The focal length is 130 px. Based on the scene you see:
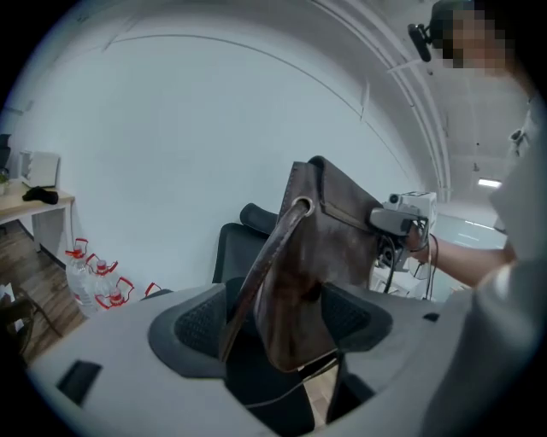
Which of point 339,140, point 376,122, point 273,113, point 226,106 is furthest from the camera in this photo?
point 376,122

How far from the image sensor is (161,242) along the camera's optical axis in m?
0.617

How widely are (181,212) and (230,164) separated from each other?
1.292ft

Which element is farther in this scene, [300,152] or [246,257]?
[300,152]

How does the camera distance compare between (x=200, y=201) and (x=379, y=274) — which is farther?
(x=379, y=274)

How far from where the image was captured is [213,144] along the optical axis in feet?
2.068

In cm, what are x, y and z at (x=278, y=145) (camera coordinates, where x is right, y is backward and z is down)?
(2.6, -74.5, -45.6)

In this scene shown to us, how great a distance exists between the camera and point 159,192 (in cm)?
57.7

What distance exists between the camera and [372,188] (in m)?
1.064

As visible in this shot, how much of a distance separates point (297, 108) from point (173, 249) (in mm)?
1221

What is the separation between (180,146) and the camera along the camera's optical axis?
57.1 cm

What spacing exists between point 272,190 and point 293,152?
0.971 feet

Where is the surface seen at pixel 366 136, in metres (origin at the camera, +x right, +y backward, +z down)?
(0.893, -0.967, -0.787)

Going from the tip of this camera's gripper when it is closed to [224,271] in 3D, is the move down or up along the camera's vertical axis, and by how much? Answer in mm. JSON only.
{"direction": "down", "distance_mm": 231}

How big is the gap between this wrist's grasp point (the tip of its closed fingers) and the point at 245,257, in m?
0.606

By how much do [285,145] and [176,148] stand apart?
0.654 metres

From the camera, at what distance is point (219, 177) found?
2.219 feet

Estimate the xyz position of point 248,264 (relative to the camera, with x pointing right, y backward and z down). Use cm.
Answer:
(-13.7, -65.7, 24.8)

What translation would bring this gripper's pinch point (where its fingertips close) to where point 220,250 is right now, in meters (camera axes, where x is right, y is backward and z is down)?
(-0.297, -0.551, 0.125)

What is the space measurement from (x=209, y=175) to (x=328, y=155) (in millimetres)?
829

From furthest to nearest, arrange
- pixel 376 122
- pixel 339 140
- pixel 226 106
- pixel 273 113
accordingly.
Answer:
pixel 376 122 → pixel 339 140 → pixel 273 113 → pixel 226 106

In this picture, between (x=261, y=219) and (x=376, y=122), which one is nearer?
(x=261, y=219)

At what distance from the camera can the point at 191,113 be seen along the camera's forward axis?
0.546 m

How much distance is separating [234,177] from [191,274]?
2.177 feet

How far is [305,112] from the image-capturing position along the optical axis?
2.466ft

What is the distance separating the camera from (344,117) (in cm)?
86.0

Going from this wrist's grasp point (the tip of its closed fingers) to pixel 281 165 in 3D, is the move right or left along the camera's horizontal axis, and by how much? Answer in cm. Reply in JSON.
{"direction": "right", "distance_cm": 4.0}
